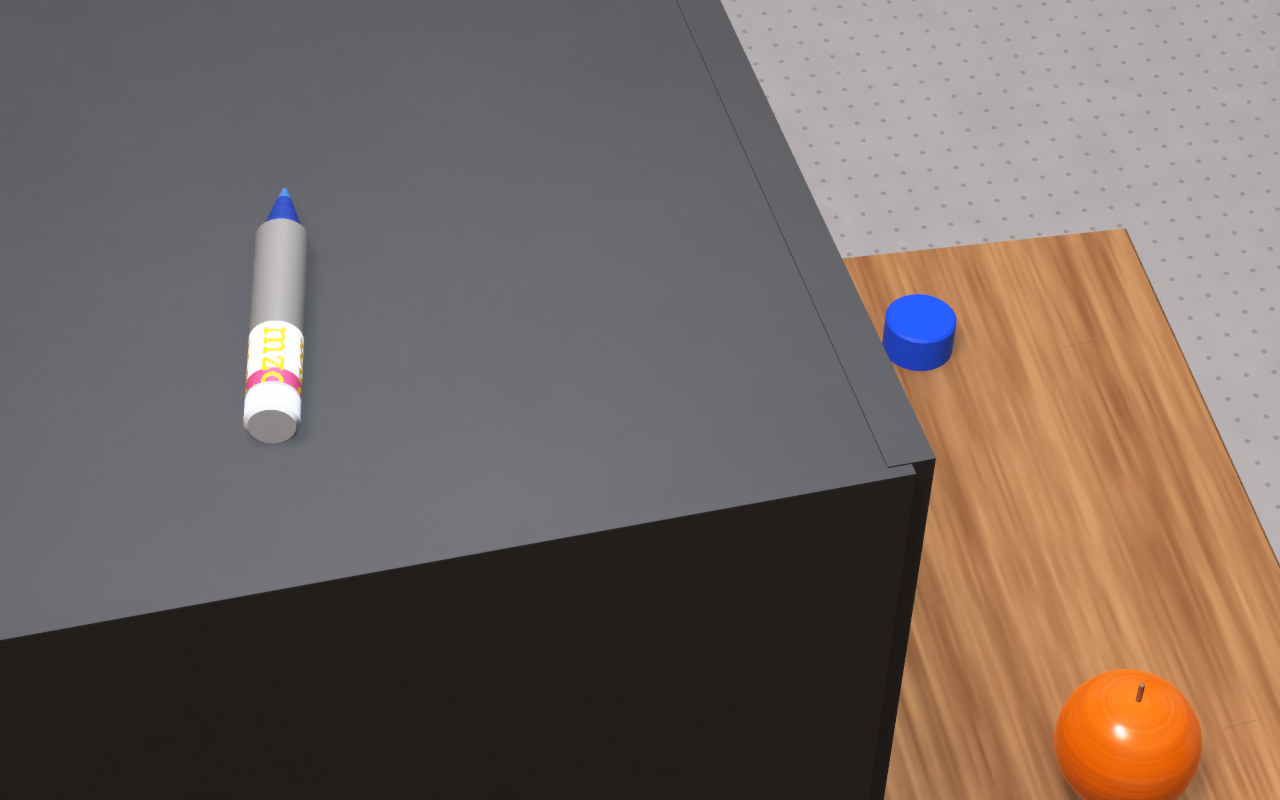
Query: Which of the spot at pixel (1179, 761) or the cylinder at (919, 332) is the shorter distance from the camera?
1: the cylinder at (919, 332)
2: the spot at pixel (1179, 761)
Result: 2
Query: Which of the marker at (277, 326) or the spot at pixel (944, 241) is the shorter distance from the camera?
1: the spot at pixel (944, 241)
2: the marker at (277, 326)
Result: 2
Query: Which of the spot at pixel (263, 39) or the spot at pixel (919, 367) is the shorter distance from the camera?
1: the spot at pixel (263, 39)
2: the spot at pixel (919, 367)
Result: 1
